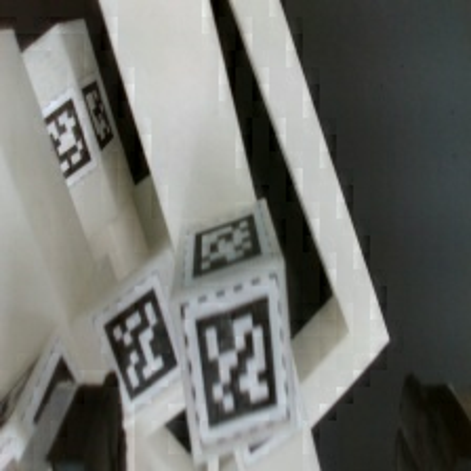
The cube seen at (232, 305) sits 4 inches from the camera.
